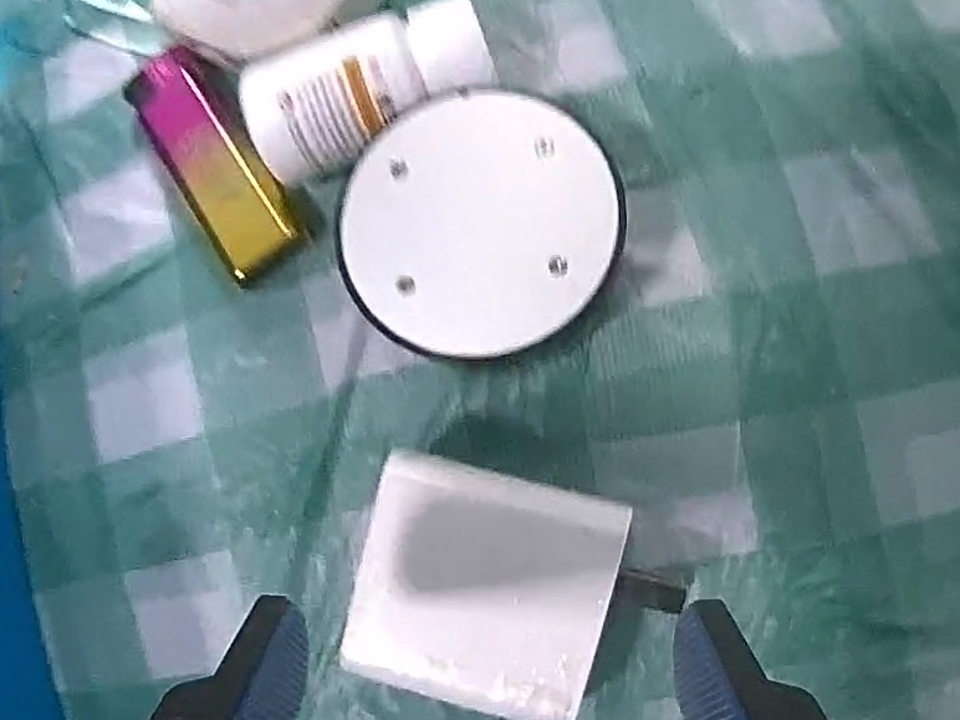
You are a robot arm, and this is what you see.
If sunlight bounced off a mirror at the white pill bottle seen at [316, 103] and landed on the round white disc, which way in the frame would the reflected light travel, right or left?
Right

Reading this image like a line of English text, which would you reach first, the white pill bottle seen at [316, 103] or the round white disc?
The white pill bottle

